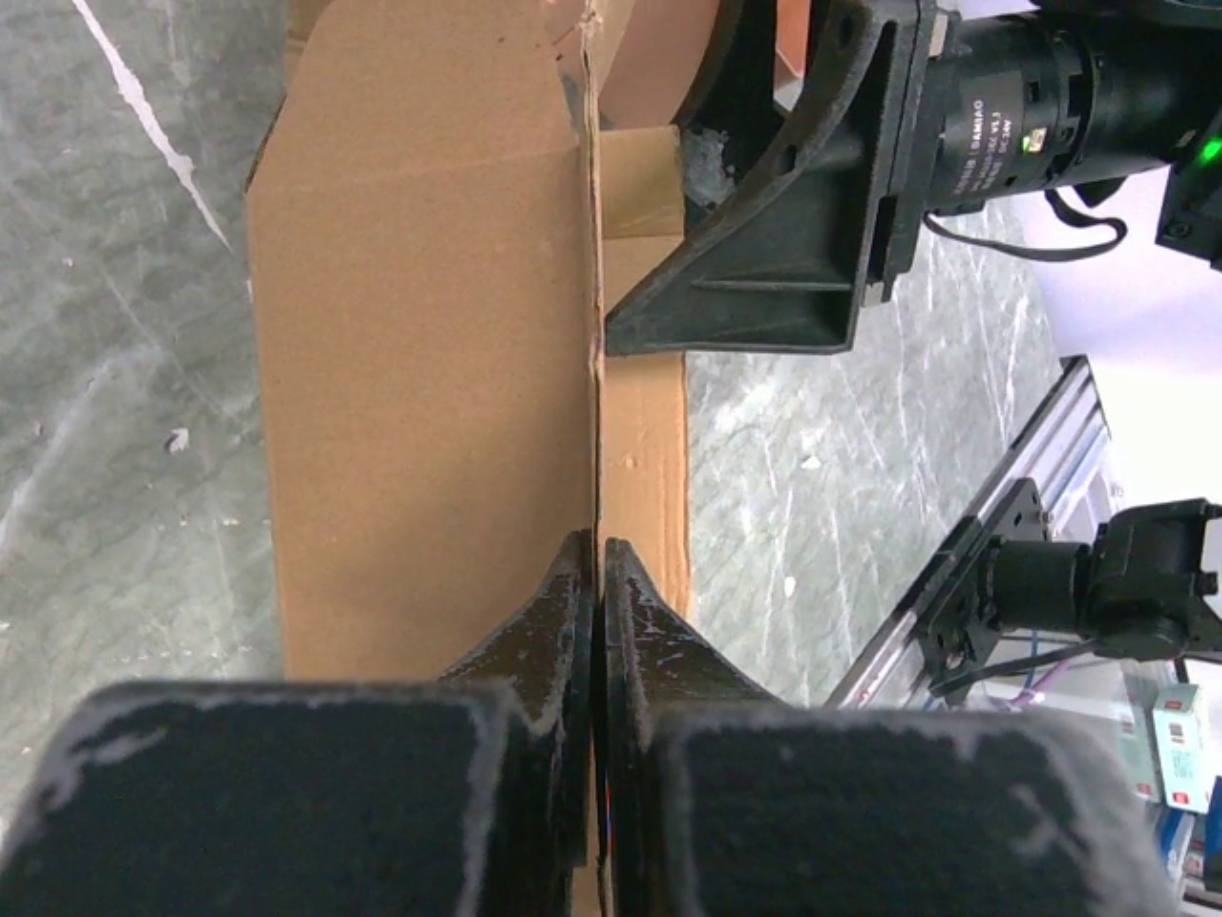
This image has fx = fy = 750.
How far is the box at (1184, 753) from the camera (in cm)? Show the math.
Real size ≈ 12.4 cm
Opposite edges: (1176, 685), (1192, 811)
Apparent size = sqrt((1192 - 1176)^2 + (811 - 685)^2) = 127 px
Distance from the camera = focal length * real size / apparent size = 750 * 12.4 / 127 = 73.2 cm
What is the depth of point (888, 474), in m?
0.473
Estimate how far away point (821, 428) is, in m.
0.433
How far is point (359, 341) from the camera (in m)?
0.177
